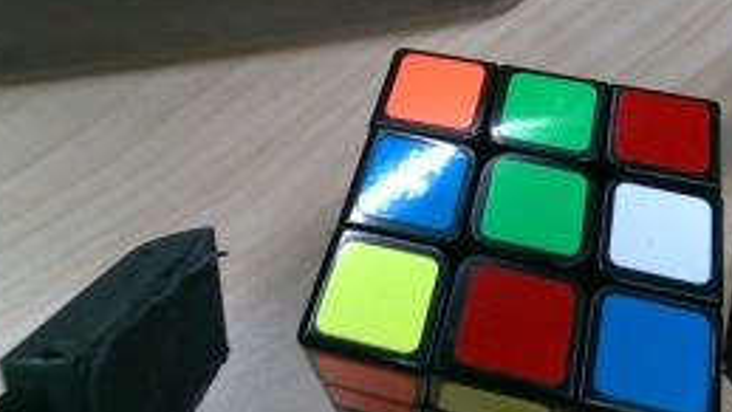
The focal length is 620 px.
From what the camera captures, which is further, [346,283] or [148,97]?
[148,97]

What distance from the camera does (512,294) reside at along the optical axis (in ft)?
0.24

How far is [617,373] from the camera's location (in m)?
0.07

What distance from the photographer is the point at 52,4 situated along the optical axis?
16.3 centimetres

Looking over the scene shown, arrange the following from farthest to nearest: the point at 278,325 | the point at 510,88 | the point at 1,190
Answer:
the point at 1,190 → the point at 278,325 → the point at 510,88

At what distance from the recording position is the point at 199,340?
0.284 ft

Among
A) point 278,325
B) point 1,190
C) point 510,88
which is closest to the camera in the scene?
point 510,88

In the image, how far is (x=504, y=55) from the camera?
18.2cm

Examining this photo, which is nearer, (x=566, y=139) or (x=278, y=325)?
(x=566, y=139)

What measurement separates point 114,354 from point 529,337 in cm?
4.6

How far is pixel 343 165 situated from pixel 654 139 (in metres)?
0.09

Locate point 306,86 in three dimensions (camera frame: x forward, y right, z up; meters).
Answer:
(0.180, -0.016, 0.034)

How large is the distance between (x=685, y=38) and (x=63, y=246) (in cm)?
18.4

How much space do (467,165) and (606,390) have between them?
0.04m

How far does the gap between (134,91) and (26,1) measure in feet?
0.11

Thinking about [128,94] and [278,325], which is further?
[128,94]

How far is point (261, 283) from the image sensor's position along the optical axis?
150 mm

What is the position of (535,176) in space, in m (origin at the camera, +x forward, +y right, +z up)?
(0.082, 0.023, 0.004)

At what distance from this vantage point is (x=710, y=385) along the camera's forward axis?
6.8 cm

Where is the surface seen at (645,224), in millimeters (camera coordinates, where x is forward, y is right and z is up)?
(77, 37, -2)

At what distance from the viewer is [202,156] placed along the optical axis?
0.17 metres

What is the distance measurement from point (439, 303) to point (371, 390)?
1.8 cm

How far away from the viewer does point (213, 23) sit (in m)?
0.17
